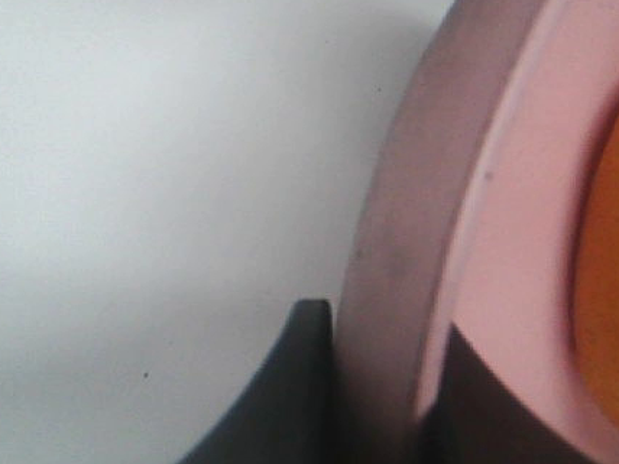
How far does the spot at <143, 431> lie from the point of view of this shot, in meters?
0.209 meters.

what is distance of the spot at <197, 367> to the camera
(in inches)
8.5 inches.

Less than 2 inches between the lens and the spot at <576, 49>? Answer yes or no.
No.

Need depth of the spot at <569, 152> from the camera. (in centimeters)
13.8 centimeters.

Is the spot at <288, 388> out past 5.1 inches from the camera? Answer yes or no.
No.

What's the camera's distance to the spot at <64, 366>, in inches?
7.5 inches.

